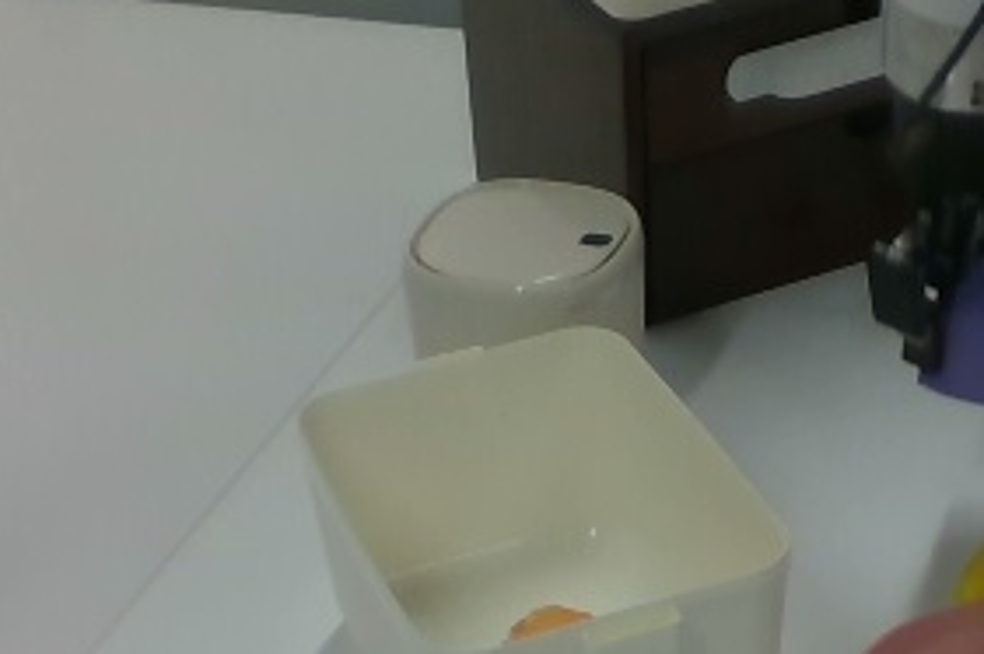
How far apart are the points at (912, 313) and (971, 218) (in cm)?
5.5
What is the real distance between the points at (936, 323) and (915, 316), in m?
0.030
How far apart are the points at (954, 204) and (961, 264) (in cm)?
3.7
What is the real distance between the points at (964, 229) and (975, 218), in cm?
0.8
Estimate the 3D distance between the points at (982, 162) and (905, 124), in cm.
4.2
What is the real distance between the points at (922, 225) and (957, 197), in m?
0.022
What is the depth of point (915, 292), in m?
1.057
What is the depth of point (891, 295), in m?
1.069
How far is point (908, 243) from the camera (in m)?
1.051
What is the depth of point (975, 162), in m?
1.021
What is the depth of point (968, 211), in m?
1.065
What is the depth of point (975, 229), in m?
1.064
